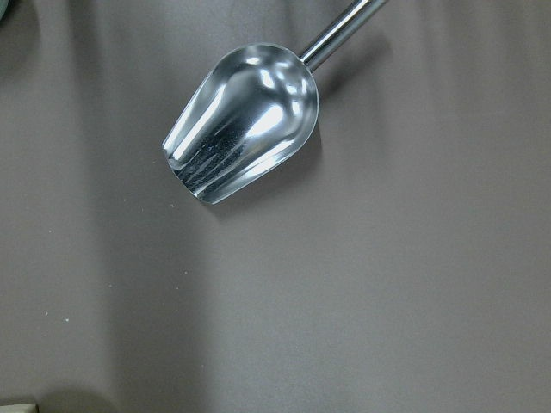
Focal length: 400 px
From the camera, how far is the spot at pixel 6,171? Use cm. Tell me briefly. 36 cm from the camera.
More than 75 cm between the camera and the spot at pixel 356,295? no
In this photo, does the spot at pixel 458,255 lie less than 50 cm from the point the shot was taken from? yes
what's the real distance the spot at pixel 6,171 to the spot at pixel 458,255
Use cm. Tell me briefly. Roughly 42 cm in a straight line.
For this image, determine the depth of the spot at pixel 497,236. Use cm. Tell me briefly. 36 cm.
Give me the range from the camera to the spot at pixel 225,200. Use cm. Tell me briefly. Somewhere near 36 cm.
